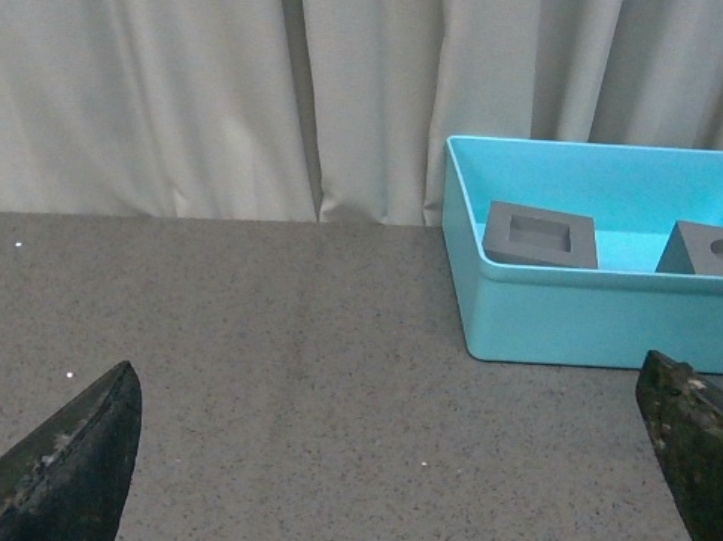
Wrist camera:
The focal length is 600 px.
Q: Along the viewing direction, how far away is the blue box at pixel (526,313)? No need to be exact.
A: Around 0.45 metres
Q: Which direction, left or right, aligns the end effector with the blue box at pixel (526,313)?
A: Right
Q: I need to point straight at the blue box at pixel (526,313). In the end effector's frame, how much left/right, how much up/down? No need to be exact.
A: Right 0.14 metres and down 0.19 metres
